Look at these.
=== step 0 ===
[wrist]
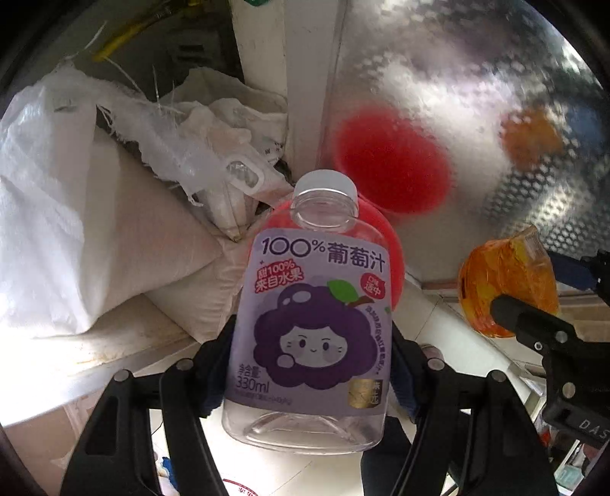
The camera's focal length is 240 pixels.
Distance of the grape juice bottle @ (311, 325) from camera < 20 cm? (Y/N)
Y
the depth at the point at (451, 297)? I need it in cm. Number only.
44.6
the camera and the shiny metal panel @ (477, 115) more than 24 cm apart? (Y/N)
N
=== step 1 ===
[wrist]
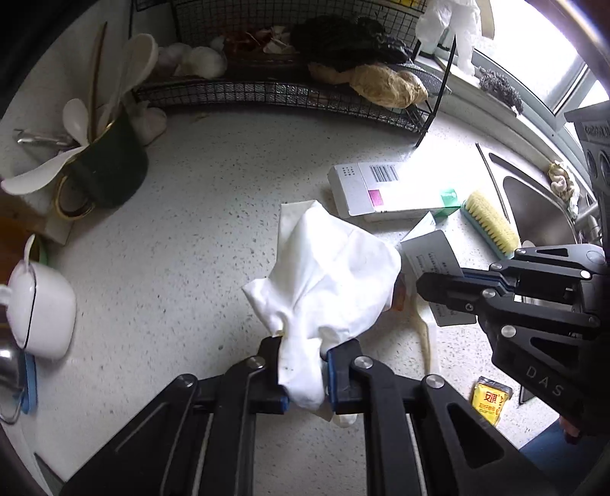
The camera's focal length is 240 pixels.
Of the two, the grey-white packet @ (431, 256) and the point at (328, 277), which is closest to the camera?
point at (328, 277)
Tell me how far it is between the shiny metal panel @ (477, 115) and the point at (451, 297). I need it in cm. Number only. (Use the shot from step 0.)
43.7
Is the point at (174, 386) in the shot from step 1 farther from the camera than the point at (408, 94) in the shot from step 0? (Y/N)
N
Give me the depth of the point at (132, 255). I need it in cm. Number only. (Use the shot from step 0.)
19.4
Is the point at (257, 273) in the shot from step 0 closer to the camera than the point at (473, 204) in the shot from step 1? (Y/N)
Y
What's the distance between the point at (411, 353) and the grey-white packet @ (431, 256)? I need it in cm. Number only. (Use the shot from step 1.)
8.6
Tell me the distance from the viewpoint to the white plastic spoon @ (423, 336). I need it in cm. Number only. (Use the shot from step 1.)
17.3
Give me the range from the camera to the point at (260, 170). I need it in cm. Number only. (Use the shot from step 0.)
31.9
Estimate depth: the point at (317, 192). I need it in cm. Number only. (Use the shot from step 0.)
11.7
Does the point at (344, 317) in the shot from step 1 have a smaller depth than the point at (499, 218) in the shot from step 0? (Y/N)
Y
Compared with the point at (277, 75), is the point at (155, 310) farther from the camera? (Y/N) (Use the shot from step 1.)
N
